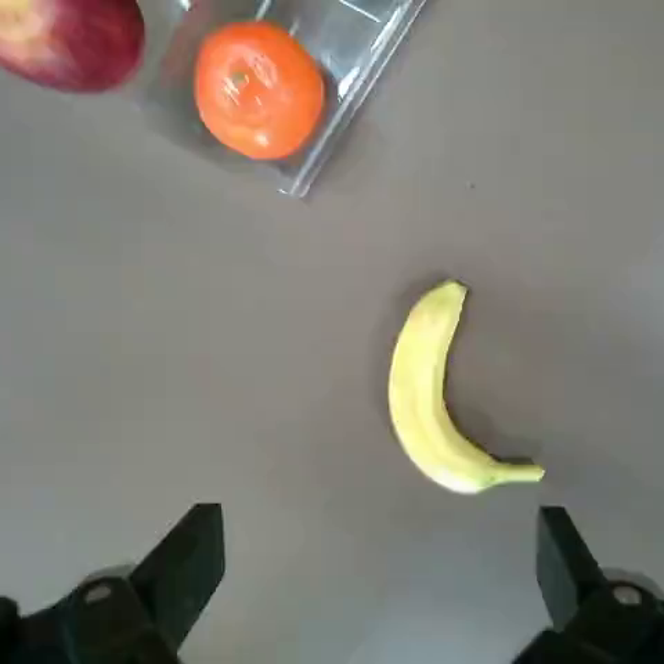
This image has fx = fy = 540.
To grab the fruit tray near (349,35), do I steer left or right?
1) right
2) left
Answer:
2
